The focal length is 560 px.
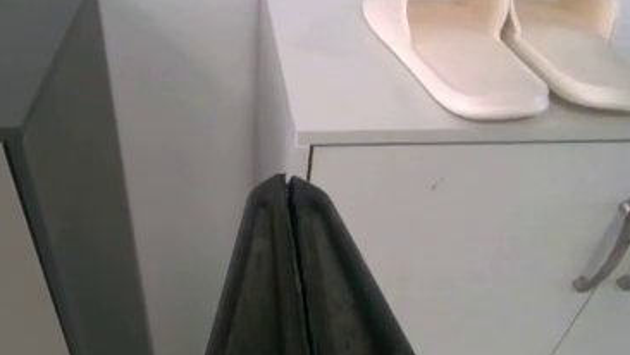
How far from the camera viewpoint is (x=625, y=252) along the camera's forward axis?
459mm

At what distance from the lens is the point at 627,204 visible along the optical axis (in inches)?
16.64

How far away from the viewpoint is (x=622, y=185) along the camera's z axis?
0.42 meters

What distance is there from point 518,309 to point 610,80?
0.20 m

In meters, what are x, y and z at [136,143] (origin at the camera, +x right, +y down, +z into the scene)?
(-0.212, -0.040, 0.653)

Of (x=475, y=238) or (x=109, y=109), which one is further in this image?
(x=109, y=109)

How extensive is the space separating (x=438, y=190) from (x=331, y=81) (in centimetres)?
10.4

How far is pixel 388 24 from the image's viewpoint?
0.43m

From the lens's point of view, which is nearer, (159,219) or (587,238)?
(587,238)

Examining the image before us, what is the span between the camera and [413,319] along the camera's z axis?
47.6 centimetres

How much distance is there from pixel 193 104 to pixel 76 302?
0.28m

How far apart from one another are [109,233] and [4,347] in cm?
16.9

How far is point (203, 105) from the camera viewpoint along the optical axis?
638mm

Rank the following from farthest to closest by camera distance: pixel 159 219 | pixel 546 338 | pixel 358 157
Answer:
1. pixel 159 219
2. pixel 546 338
3. pixel 358 157

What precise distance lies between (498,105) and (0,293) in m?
0.37

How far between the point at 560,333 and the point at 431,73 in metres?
0.28

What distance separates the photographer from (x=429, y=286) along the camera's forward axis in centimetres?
45.3

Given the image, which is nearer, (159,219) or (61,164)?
(61,164)

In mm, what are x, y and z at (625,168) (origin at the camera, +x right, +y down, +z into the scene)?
(207, -5, 407)

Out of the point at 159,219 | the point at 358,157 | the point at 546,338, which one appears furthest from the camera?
the point at 159,219

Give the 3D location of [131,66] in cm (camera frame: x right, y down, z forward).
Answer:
(-19.9, -12.0, 59.9)

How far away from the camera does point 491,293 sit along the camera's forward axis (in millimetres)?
469

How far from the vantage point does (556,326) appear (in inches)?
19.98
